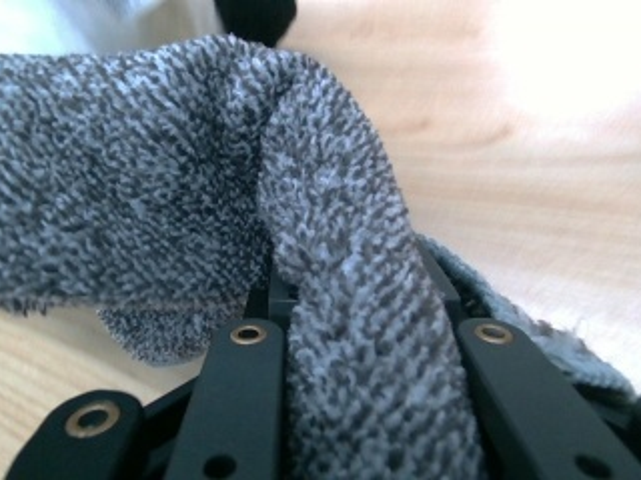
- Any idea how far the grey cloth at pixel (x=187, y=201) is from the spot at (x=363, y=27)?
[A] 9.3 cm
[B] 18.2 cm
- B
- What is the distance between the camera and the spot at (x=379, y=41)?
[A] 22.8 cm
[B] 5.1 cm
[C] 8.4 cm
[D] 13.8 cm
- A
- The spot at (x=399, y=297) and the spot at (x=363, y=27): how much farther off is the second one?
[A] 16.4 cm
[B] 33.5 cm
- A
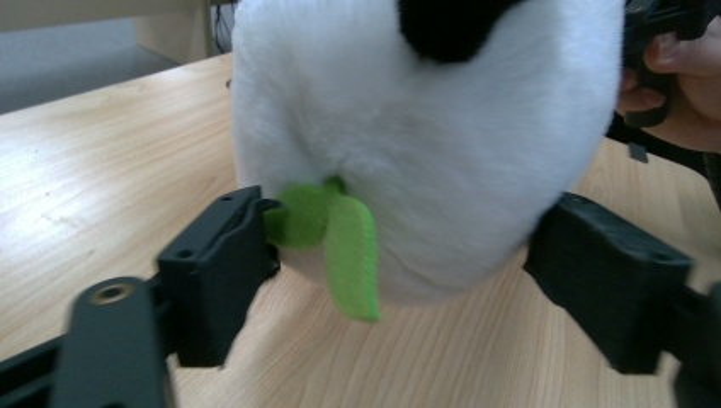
- Any idea how far the spot at (x=670, y=293) is from the spot at (x=82, y=332)?
[A] 17.4 cm
[B] 9.8 cm
- B
- What is the distance between the camera and the spot at (x=587, y=271)?
[A] 3.6 cm
[B] 5.2 cm
[C] 7.6 cm
[D] 2.4 cm
- C
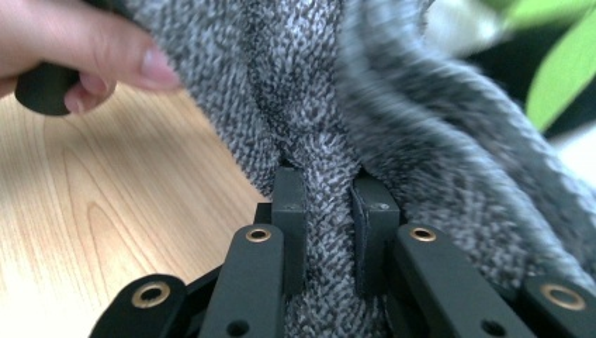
- Any idea how far the grey knitted cloth at pixel (x=316, y=90) is from the spot at (x=94, y=202)?
[A] 15.4 cm
[B] 8.8 cm
- A
- What is the distance between the camera and the grey knitted cloth at pixel (x=316, y=90)?
[A] 50.0 cm
[B] 27.9 cm
[C] 15.5 cm
[D] 8.6 cm
- D
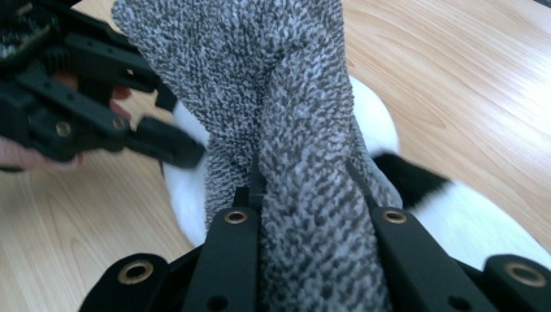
- Any idea how far the spot at (x=83, y=89) is from the spot at (x=191, y=70)?
[A] 5.4 cm
[B] 11.9 cm
- B
- What is the distance between the camera and the spot at (x=174, y=63)?
[A] 18.5 cm
[B] 10.1 cm
- B
